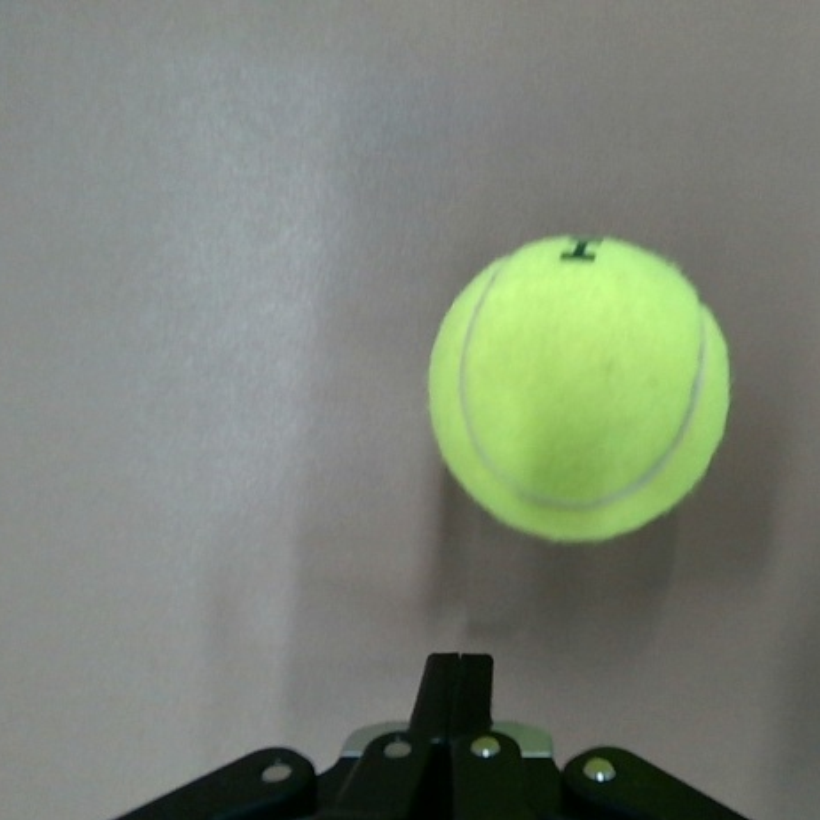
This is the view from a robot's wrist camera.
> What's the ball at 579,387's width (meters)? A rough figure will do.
0.05 meters
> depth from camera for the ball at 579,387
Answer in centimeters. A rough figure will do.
12 centimeters
